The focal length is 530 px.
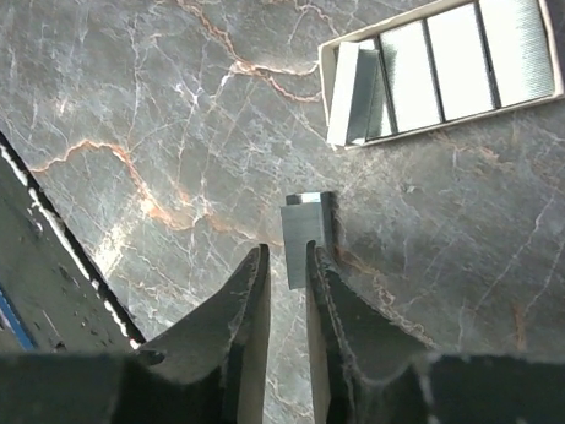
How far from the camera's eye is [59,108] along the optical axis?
226mm

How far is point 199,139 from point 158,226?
39 millimetres

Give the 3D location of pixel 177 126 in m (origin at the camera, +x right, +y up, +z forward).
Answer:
(-0.038, 0.031, 0.191)

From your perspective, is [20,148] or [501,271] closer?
[501,271]

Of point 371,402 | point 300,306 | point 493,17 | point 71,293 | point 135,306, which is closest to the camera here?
point 371,402

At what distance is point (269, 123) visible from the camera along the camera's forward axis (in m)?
0.17

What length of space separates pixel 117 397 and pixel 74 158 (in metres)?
0.21

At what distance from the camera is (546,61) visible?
0.12 meters

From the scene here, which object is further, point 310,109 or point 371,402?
point 310,109

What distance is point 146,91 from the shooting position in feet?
0.65

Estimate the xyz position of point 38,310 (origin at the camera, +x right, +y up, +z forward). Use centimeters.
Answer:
(-11.4, -4.6, 25.0)

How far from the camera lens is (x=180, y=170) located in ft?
0.63

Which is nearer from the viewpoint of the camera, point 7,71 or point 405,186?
point 405,186

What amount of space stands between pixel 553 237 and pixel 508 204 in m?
0.01

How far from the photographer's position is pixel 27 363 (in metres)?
0.03

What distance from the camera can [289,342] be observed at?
0.17 m

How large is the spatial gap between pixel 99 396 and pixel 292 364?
149mm

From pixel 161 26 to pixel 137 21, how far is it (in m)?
0.01

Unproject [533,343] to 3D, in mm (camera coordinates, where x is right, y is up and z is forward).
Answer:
(64, -34, 134)

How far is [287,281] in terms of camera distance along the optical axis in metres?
0.17

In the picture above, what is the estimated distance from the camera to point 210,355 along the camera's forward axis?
0.247ft

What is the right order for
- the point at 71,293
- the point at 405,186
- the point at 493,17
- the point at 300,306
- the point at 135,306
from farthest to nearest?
1. the point at 71,293
2. the point at 135,306
3. the point at 300,306
4. the point at 405,186
5. the point at 493,17

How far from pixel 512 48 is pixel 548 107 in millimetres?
17
